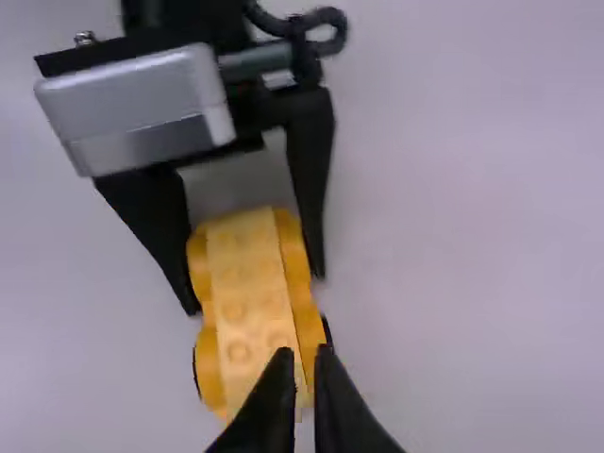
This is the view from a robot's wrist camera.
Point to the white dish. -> Not in view
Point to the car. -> (246, 293)
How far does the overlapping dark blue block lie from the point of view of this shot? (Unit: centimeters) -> No overlapping dark blue block in view
